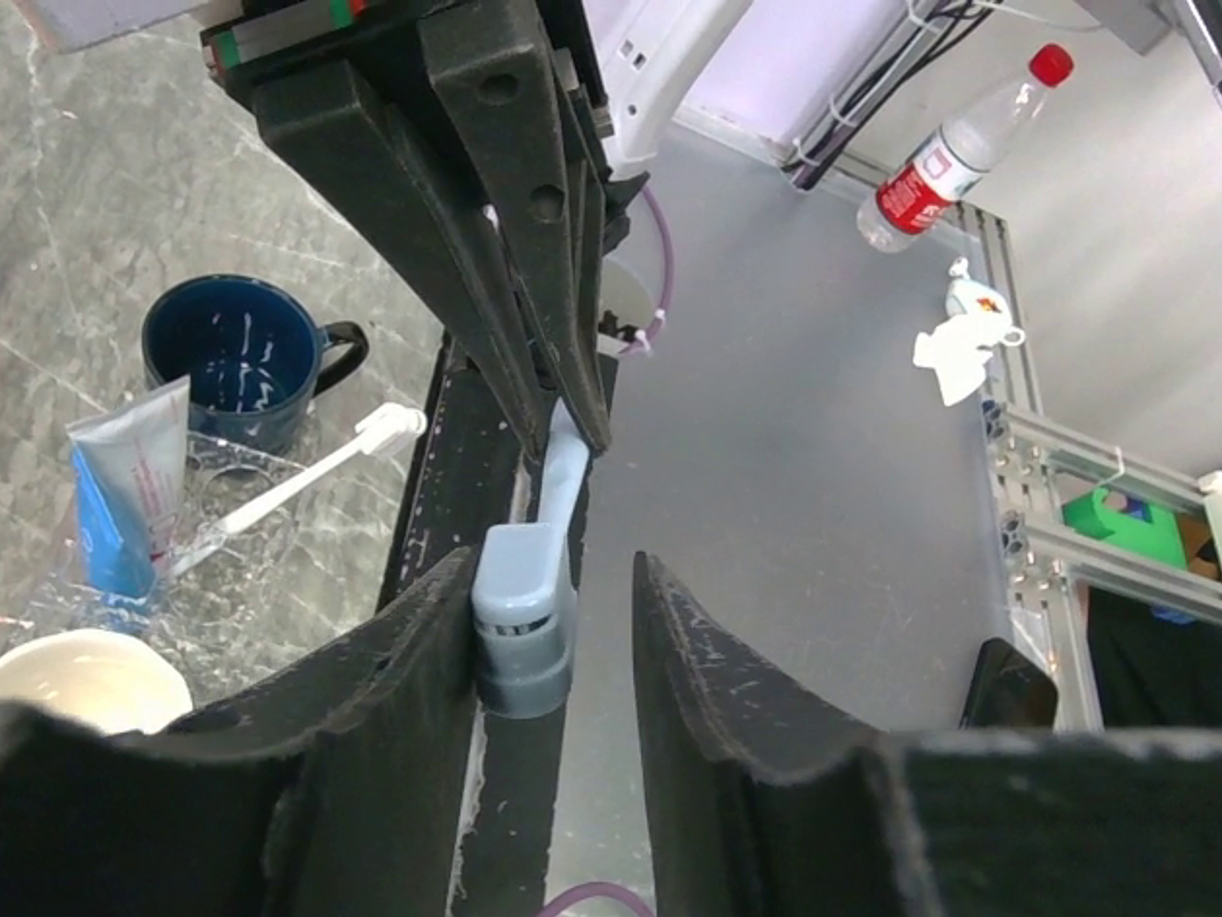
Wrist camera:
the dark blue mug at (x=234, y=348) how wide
9.3cm.
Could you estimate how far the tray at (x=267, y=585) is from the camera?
48.3cm.
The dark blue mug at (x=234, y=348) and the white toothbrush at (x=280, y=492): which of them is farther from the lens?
The dark blue mug.
